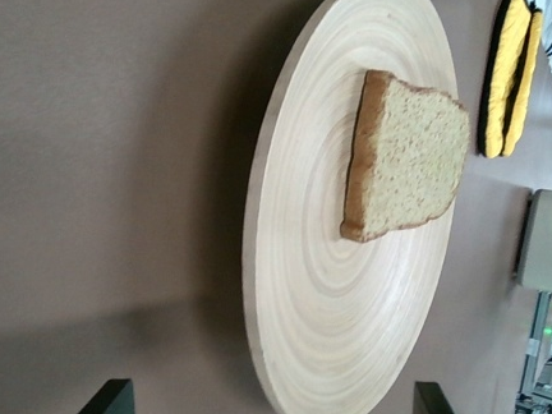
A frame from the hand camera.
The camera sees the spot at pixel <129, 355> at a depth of 0.230 m.
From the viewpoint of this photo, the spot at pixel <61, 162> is 0.190 m away.
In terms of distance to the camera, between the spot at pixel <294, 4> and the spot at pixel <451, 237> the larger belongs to the spot at pixel <451, 237>.
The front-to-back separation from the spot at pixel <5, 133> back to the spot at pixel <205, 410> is 0.108 m.
